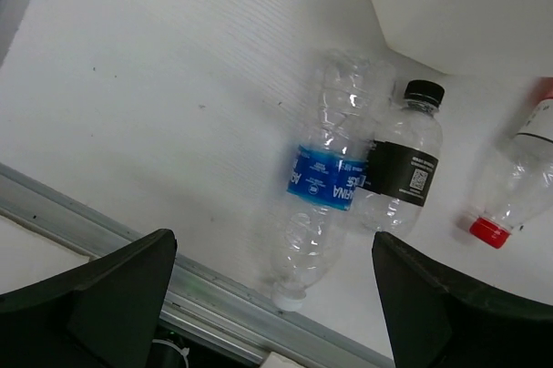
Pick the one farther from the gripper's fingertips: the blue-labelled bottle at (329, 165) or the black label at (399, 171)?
The black label.
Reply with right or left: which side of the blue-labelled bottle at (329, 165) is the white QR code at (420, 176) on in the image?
Right.
